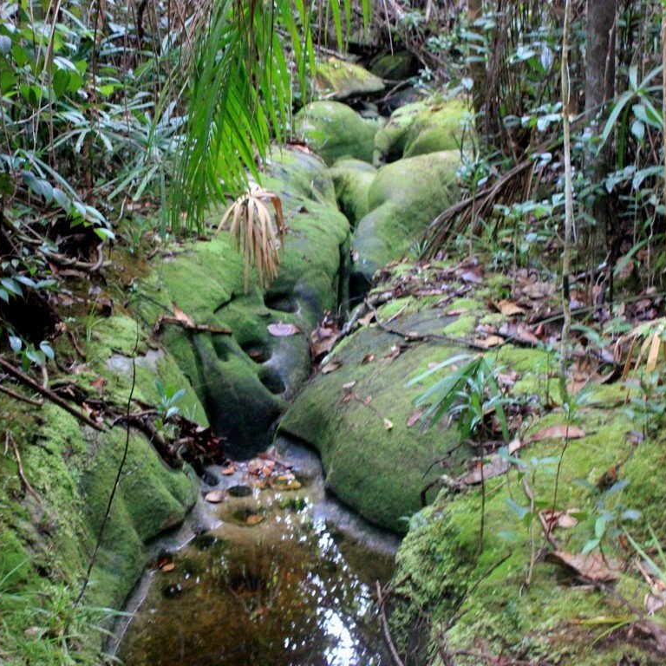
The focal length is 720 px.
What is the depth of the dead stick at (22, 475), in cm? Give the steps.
Edge pixels: (5, 430), (39, 507)
True span ≈ 31.0 cm
Apparent span = √((39 − 5)² + (507 − 430)²) = 84 px
Distance from the camera = focal length × true span / apparent span = 720 × 31.0 / 84 = 265.7 cm
